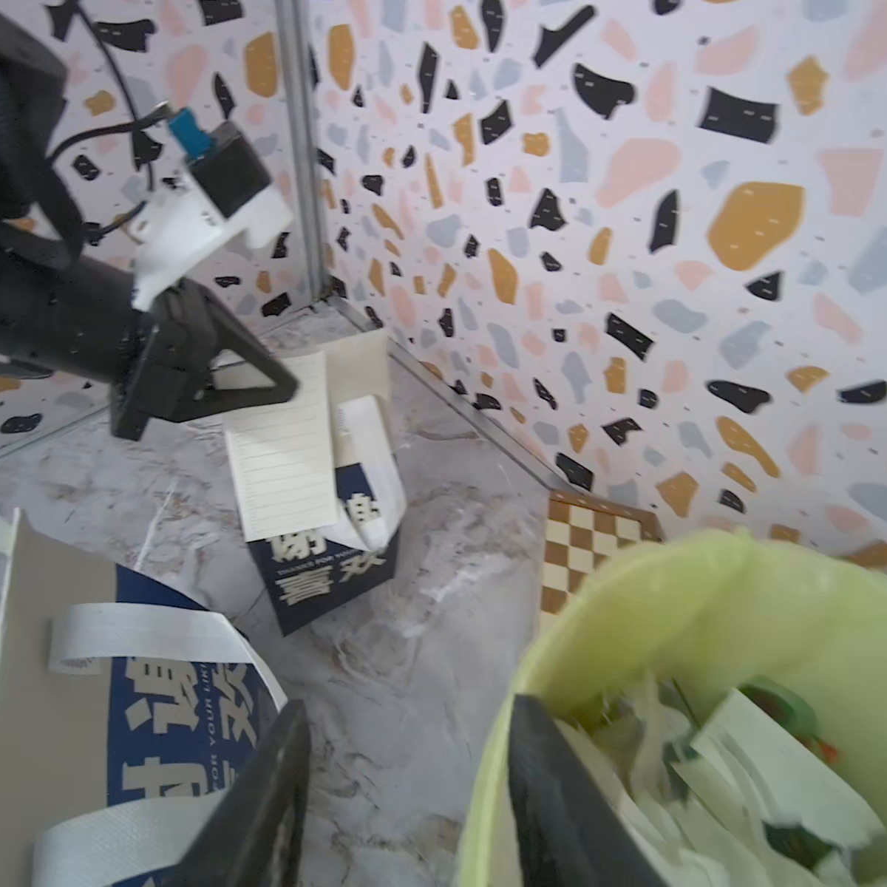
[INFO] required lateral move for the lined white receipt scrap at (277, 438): left
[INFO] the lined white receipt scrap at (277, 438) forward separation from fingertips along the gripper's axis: 22.3 cm
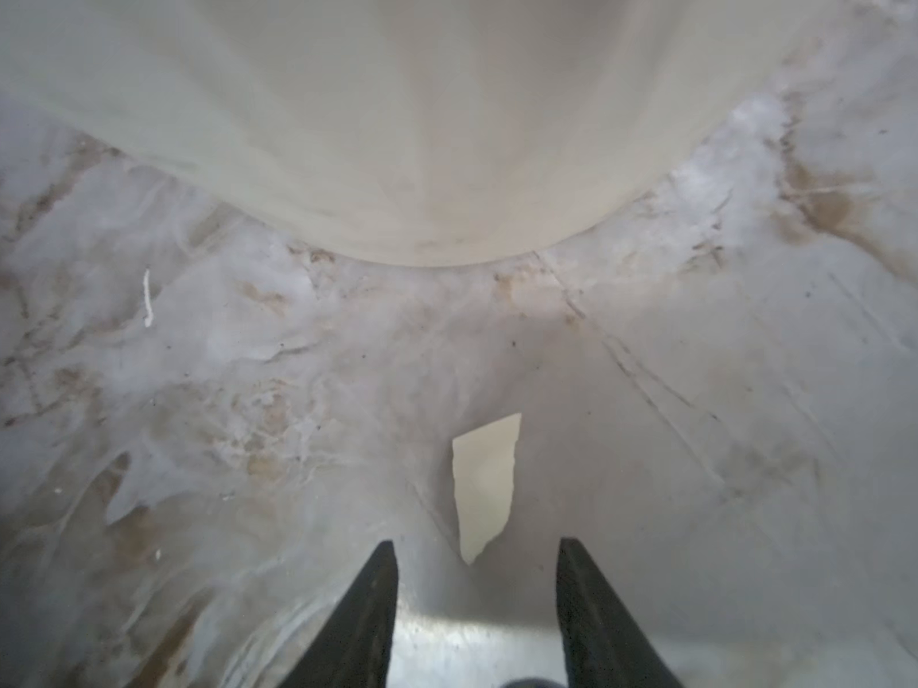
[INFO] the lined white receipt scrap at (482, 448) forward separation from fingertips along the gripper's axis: 2.8 cm
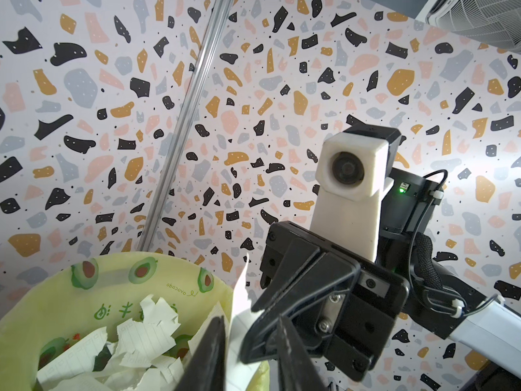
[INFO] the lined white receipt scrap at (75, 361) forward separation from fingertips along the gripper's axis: 9.7 cm
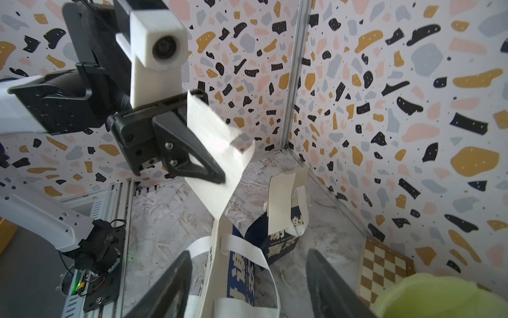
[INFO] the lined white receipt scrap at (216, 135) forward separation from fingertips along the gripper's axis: 7.8 cm
